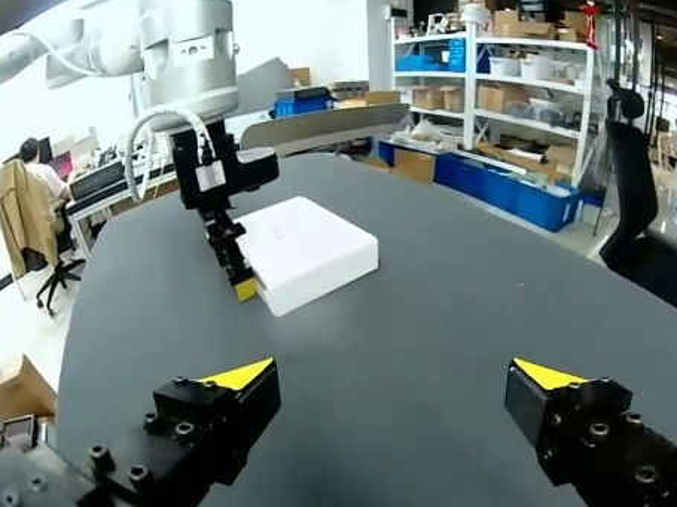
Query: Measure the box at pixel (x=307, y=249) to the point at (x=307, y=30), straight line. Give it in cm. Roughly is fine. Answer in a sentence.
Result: From the box at pixel (x=307, y=249) to the point at (x=307, y=30) it is 365 cm.
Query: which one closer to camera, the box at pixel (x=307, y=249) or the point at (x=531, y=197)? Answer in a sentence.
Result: In the comparison between the box at pixel (x=307, y=249) and the point at (x=531, y=197), the closer to the camera is the box at pixel (x=307, y=249).
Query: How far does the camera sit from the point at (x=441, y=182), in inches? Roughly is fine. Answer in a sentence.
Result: The point at (x=441, y=182) appears at a camera distance of 105 in.
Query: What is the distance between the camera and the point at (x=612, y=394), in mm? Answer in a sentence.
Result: The z-distance from the camera to the point at (x=612, y=394) is 54 mm.
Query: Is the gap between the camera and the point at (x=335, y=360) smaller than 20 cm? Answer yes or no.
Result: No
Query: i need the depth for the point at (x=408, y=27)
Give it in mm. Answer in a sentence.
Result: Measured from the camera, the point at (x=408, y=27) is 2975 mm away.
